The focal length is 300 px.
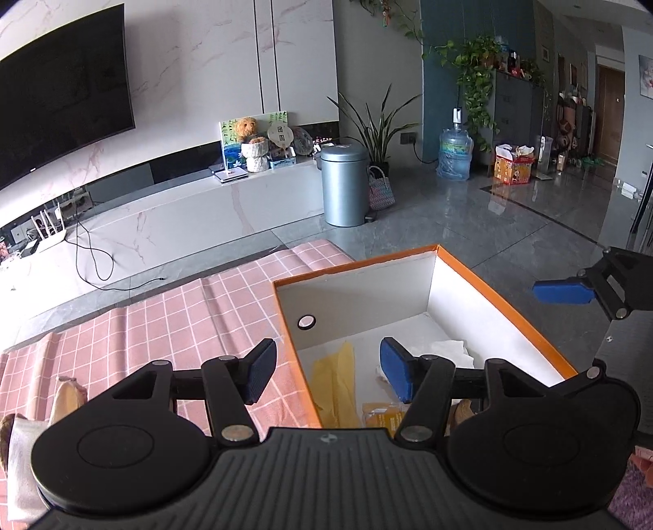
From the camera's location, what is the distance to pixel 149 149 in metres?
1.28

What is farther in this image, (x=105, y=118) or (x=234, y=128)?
(x=234, y=128)

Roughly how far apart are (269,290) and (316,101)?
5.030ft

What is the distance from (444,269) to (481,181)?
88.62 inches

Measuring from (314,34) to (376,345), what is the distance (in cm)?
179.1

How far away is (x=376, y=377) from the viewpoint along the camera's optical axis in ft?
1.11

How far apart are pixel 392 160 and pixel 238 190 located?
1.25m

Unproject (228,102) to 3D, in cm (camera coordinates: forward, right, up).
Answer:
(137.5, -52.9, 90.5)

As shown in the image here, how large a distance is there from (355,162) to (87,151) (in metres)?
1.38

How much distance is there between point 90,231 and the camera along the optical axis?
42.74 inches

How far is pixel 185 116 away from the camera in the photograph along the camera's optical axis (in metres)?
1.30

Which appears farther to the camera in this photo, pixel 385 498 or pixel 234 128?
pixel 234 128

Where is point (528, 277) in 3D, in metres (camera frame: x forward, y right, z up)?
(1.139, 0.883, -0.015)

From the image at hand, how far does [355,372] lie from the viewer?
34.6 centimetres

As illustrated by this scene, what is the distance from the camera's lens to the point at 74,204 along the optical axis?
3.741 feet

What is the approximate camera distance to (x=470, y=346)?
0.34 meters

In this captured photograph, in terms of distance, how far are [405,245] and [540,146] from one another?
8.473 ft

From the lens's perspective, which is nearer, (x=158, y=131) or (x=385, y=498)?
(x=385, y=498)

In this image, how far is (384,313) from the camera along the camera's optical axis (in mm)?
397

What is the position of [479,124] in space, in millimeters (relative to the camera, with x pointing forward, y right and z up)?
(2095, 1253, 1240)

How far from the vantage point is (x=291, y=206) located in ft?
5.24

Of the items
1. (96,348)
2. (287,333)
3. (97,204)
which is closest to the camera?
(287,333)

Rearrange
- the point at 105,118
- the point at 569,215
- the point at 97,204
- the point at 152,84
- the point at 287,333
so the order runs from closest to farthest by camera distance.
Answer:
the point at 287,333 → the point at 105,118 → the point at 152,84 → the point at 97,204 → the point at 569,215
